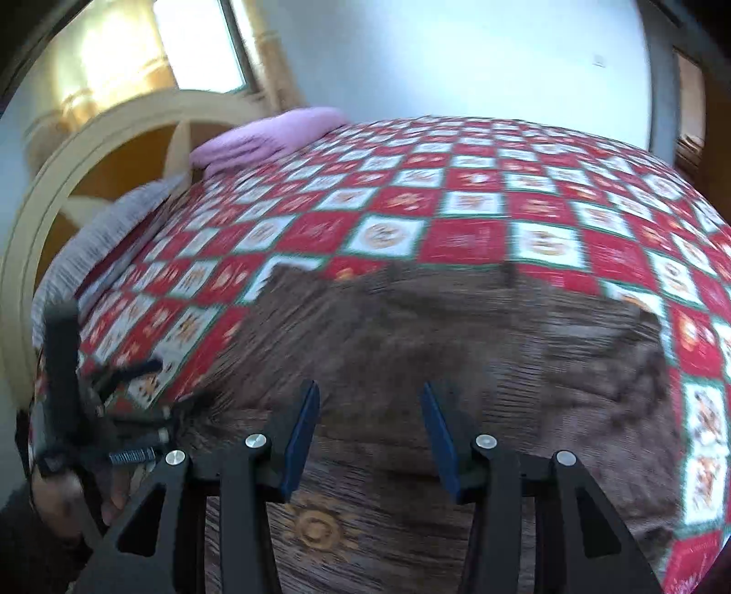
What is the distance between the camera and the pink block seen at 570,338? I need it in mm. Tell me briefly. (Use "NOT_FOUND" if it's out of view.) NOT_FOUND
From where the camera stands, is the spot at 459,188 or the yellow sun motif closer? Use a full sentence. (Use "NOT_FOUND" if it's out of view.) Depth-wise, of the spot at 459,188 and the yellow sun motif, the nearer is the yellow sun motif.
